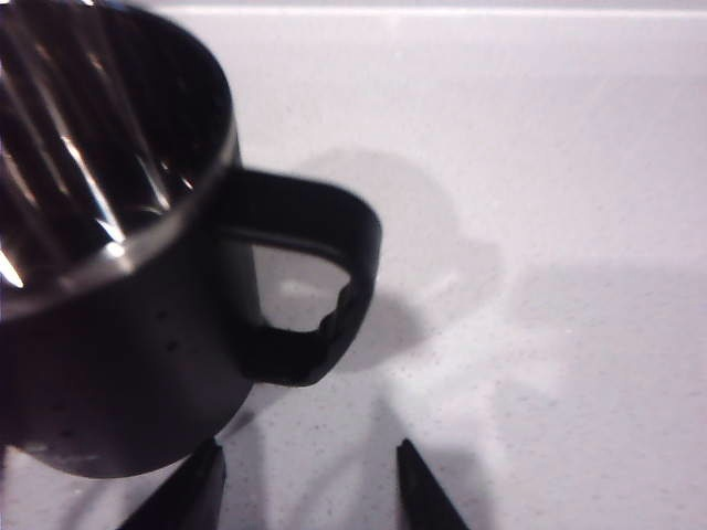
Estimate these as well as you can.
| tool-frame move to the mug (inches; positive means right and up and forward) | -1.4, +0.6, +0.6 |
